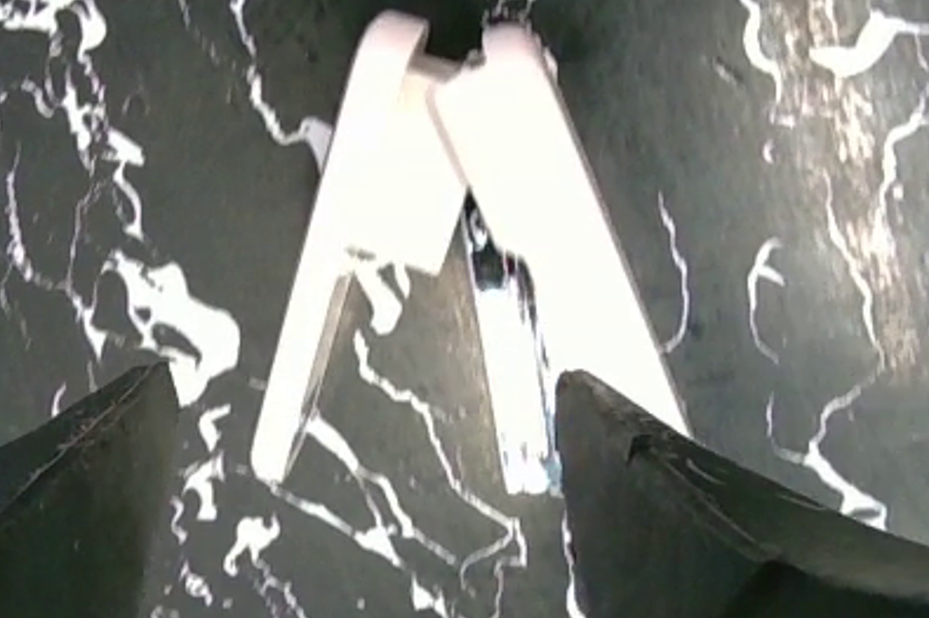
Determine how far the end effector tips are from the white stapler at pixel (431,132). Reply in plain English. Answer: The white stapler at pixel (431,132) is located 53 mm from the end effector's fingertips.
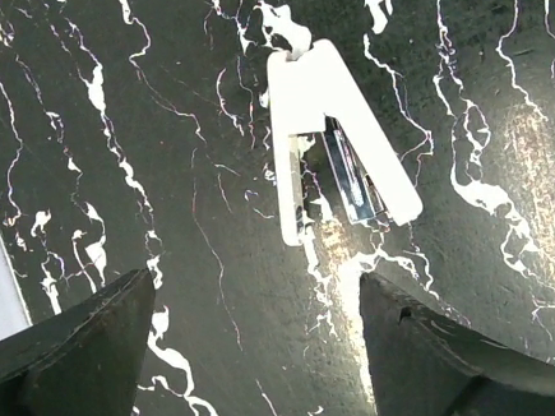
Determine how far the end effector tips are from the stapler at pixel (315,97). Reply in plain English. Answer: The stapler at pixel (315,97) is located 137 mm from the end effector's fingertips.
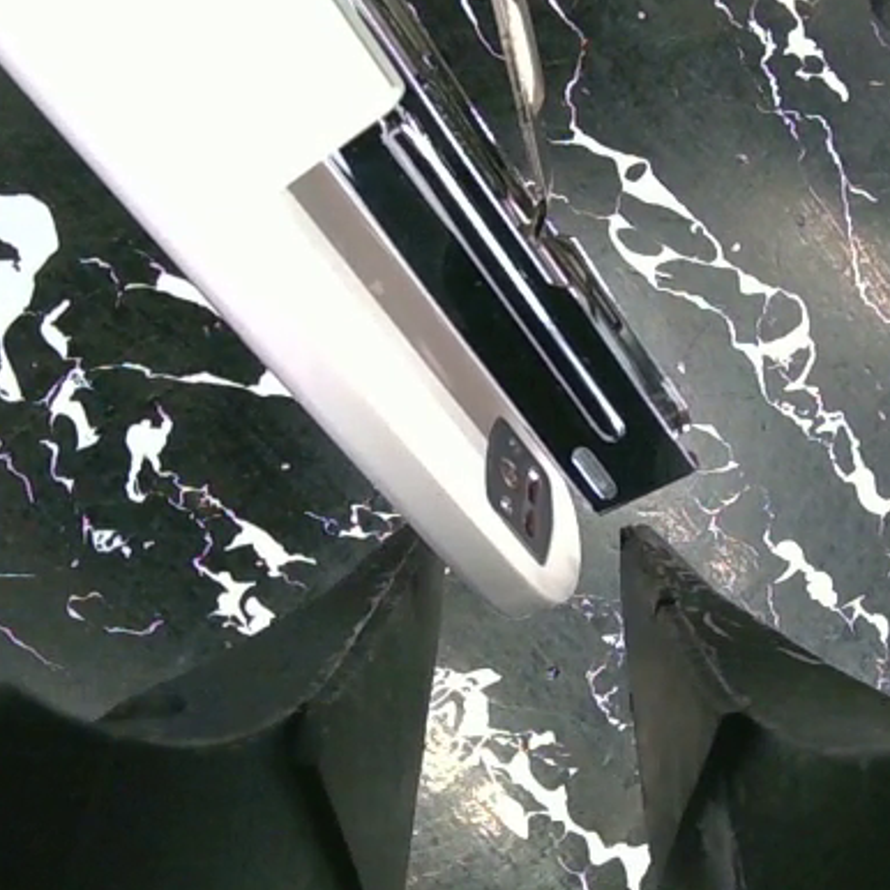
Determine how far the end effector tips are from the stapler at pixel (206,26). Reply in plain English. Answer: The stapler at pixel (206,26) is located 96 mm from the end effector's fingertips.
